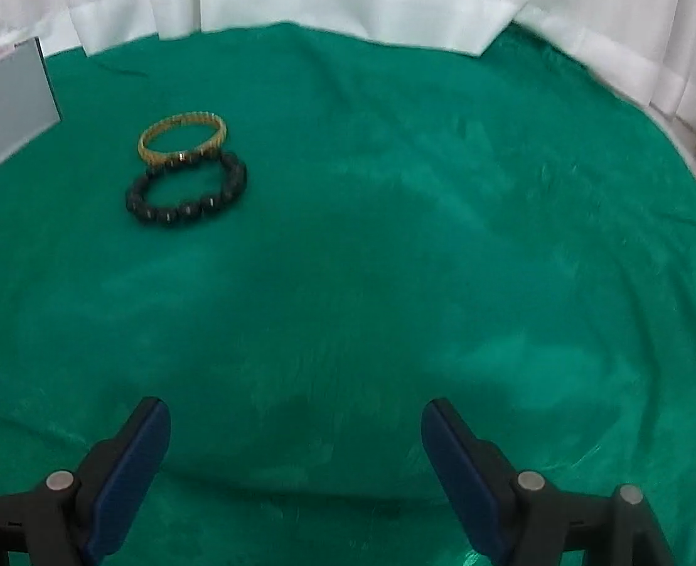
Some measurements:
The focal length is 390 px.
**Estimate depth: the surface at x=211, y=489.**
123 mm.

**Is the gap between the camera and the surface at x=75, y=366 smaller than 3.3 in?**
No.

